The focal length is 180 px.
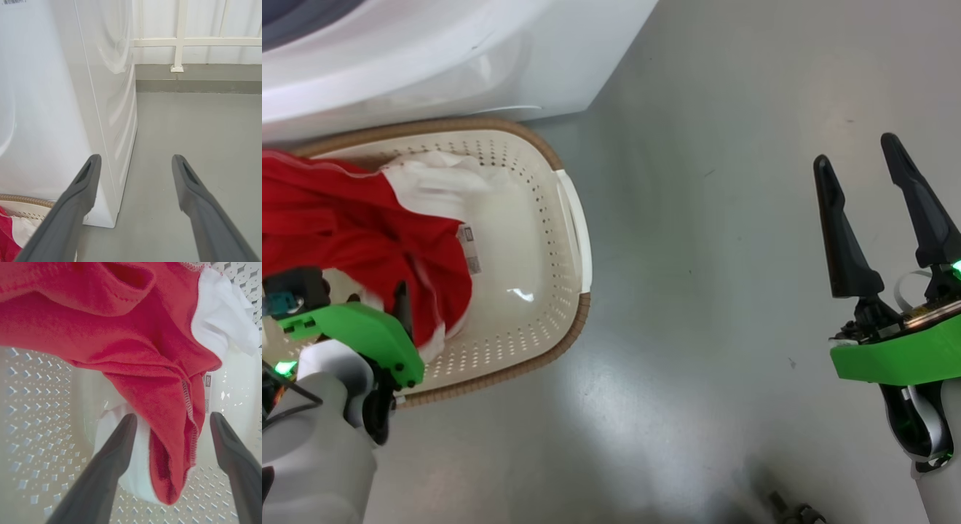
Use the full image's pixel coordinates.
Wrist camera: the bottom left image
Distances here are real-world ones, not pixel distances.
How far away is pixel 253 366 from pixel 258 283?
0.288ft

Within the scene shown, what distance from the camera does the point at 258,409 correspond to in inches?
7.30

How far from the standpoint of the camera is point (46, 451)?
185 millimetres

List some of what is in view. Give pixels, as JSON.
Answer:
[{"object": "red garment", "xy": [173, 414]}]

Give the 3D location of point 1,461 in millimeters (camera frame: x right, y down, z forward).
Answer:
(-91, 50, 148)

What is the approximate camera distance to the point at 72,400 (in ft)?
0.75

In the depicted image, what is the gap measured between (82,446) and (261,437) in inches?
7.69

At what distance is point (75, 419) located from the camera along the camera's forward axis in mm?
229

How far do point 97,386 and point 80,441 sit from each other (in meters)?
0.07

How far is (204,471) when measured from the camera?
179mm

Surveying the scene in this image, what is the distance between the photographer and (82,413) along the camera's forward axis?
232 millimetres

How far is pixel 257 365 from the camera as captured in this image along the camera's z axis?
193 millimetres

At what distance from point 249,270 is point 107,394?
7.76 inches

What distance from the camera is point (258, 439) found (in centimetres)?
17.3

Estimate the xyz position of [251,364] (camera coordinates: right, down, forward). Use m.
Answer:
(0.144, -0.036, 0.197)
